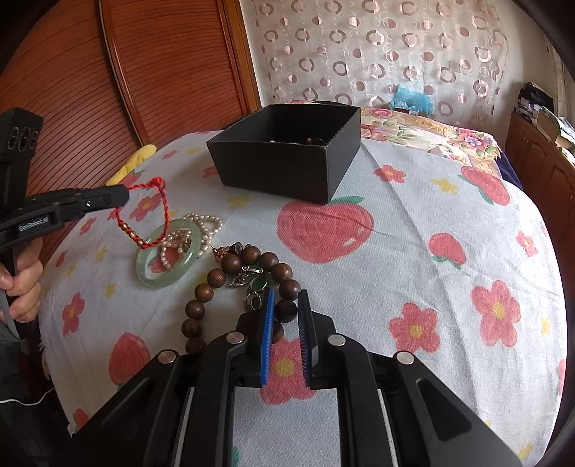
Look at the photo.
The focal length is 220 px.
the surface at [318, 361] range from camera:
7.2 centimetres
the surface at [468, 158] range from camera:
70.2 centimetres
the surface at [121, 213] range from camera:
25.5 centimetres
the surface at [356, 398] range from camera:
5.0 centimetres
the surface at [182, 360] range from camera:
6.9 centimetres
